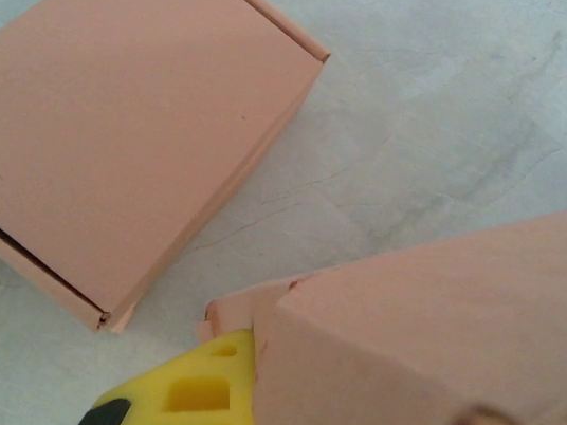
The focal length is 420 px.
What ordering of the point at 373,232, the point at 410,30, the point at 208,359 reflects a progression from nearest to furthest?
the point at 208,359 < the point at 373,232 < the point at 410,30

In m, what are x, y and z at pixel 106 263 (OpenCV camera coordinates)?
(-0.060, 0.017, 0.137)

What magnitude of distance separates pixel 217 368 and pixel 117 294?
0.249 feet

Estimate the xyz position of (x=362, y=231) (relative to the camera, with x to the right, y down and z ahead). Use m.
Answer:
(0.041, 0.009, 0.219)

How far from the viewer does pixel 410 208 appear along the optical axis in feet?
0.763

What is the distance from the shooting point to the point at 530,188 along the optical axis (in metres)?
0.265

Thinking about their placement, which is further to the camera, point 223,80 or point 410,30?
point 410,30

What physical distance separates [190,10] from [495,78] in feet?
0.699

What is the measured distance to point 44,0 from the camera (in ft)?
0.503

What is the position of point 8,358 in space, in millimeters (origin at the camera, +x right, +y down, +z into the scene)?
(-106, 57, 155)

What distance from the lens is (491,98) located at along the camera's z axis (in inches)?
10.91

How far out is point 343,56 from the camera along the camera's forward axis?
0.249m

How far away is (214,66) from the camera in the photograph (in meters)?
0.170

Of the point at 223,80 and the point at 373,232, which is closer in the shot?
the point at 223,80

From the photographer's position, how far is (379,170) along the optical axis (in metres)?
0.233

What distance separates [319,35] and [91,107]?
0.152 metres

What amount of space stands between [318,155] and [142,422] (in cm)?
18.1

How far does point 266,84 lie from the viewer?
176mm

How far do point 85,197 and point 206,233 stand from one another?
6.4 centimetres

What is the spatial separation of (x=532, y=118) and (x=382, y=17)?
0.398 ft

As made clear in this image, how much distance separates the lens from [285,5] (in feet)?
0.808

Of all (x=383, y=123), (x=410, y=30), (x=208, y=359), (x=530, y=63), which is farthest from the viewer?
(x=530, y=63)

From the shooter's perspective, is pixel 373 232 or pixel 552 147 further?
pixel 552 147
